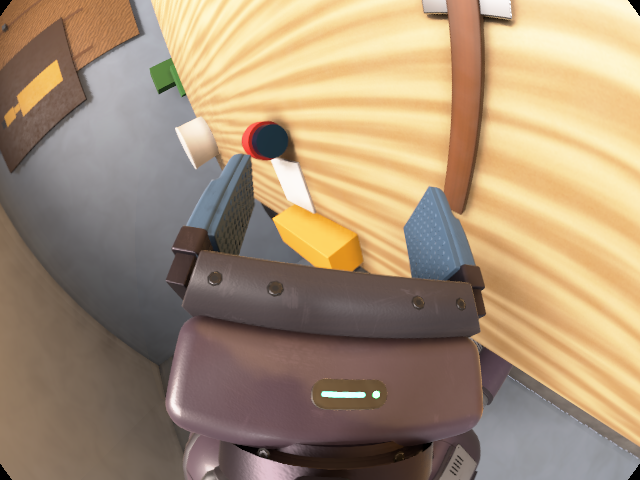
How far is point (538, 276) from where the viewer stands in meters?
0.196

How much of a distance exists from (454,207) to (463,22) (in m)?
0.204

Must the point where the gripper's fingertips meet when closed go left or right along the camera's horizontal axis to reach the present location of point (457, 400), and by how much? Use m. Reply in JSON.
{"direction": "right", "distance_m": 0.029}

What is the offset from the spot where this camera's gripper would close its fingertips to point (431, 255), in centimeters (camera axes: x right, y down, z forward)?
(4.5, 3.3, -2.1)

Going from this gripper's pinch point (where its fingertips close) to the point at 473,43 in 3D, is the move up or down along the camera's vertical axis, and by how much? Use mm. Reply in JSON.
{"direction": "up", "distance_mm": 137}

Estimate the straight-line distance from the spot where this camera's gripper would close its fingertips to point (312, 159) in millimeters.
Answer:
377

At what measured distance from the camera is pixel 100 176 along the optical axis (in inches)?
59.86

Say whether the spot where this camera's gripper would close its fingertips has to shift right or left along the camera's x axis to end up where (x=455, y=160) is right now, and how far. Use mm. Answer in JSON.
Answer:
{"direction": "right", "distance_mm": 134}

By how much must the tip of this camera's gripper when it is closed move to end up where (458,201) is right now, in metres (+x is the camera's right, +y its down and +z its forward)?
(0.152, -0.019, 0.111)

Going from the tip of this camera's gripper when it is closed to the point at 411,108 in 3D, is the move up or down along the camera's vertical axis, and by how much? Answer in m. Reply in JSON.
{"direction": "up", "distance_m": 0.126}

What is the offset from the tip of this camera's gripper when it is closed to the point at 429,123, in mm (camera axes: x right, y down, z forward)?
(113, -105, 94)

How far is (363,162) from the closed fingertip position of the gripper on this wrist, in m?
0.257

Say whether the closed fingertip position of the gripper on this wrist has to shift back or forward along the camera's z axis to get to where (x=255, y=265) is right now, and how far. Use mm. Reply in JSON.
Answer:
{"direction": "back", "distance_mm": 62}

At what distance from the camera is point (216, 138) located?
1066 mm

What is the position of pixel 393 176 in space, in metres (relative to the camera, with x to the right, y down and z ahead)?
(0.107, -0.093, 0.324)

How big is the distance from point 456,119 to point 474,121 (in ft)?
0.064

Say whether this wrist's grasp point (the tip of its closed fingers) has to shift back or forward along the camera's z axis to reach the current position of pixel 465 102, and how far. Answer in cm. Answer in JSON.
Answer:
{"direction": "forward", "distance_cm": 3.4}

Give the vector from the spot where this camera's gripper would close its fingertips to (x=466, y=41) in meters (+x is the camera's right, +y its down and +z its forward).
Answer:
(0.113, -0.141, -0.009)

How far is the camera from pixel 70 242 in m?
1.466
